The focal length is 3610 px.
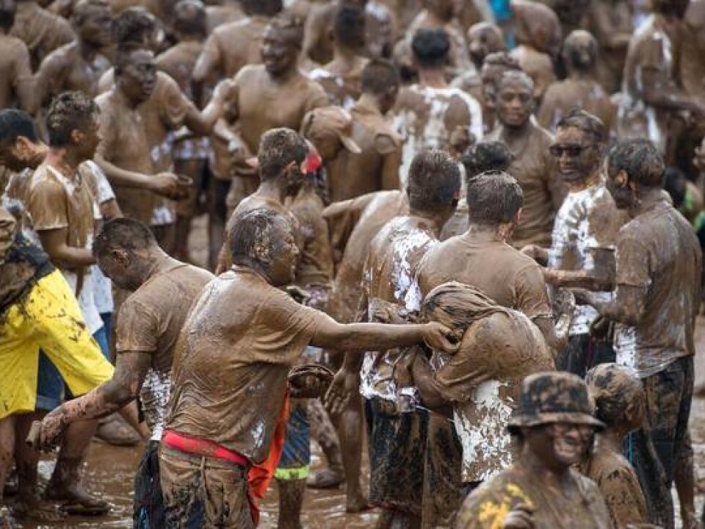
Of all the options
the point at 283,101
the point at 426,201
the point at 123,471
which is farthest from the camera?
the point at 283,101

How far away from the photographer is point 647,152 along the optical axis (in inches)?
768

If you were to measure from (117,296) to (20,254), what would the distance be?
191 inches

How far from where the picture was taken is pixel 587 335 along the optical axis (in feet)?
70.3

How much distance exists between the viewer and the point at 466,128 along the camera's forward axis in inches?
1048

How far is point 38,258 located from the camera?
20221 millimetres

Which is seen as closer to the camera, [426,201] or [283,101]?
[426,201]

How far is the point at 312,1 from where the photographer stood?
113 feet

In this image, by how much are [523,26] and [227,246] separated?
13685mm

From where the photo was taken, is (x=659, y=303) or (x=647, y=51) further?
(x=647, y=51)

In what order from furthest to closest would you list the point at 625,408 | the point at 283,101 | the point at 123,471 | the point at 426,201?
the point at 283,101 > the point at 123,471 > the point at 426,201 > the point at 625,408

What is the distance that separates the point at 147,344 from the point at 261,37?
486 inches

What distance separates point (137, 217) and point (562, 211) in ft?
16.9

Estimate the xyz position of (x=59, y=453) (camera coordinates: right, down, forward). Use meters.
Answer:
(-1.71, 1.11, 21.13)

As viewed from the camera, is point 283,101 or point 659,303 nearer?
point 659,303

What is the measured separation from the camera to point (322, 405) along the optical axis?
890 inches

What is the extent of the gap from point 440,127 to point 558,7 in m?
9.88

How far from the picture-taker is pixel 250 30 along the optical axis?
3114 centimetres

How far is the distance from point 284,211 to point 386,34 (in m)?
15.6

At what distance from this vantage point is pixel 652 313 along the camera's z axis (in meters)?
19.5

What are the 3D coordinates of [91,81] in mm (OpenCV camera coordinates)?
(-2128, -1488, 29394)

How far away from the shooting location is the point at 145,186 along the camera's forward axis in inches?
964

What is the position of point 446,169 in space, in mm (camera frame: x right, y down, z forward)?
(482, -489, 18546)
